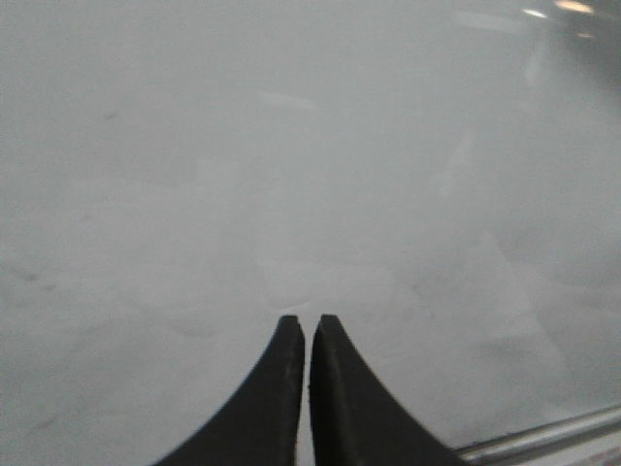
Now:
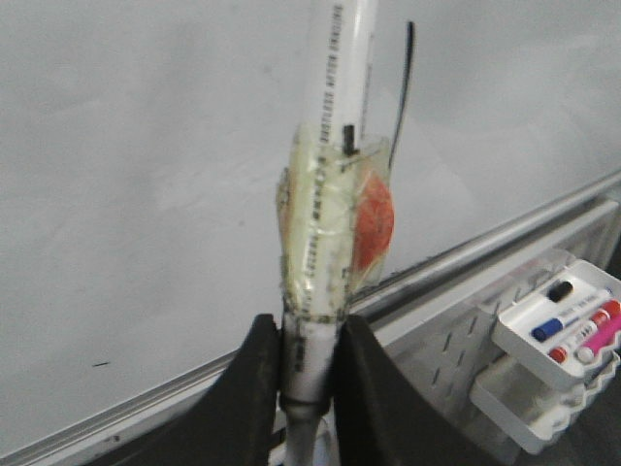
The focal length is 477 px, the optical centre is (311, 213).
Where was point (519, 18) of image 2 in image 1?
[605, 242]
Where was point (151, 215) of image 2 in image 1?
hidden
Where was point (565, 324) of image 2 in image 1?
out of view
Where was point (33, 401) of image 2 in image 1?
out of view
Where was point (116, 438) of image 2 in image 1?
out of view
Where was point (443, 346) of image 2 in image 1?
out of view
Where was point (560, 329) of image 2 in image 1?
out of view
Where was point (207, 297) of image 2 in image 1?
hidden
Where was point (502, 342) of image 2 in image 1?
out of view
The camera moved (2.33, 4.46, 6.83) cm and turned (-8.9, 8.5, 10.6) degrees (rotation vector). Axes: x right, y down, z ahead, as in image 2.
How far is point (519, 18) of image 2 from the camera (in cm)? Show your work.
Match in image 1: (605, 242)
Lens distortion: small
With the camera's turn undone = (605, 242) rotated by (8.9, -8.5, -10.6) degrees = (511, 124)
Disparity in y = 124 − 18 = 106 px
Pixels from centre = 124 − 213 = -89 px
Depth = (focal length × move down − pixels from centre × move ahead) ÷ disparity = (477 × 4.46 − (-89) × 6.83) ÷ 106 = (2127.42 − (-607.87)) ÷ 106 = 2735.29 ÷ 106 = 25.8 cm
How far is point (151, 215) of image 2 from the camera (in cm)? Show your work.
Match in image 1: hidden, so can't triangulate
Depth ≈ 16.5 cm
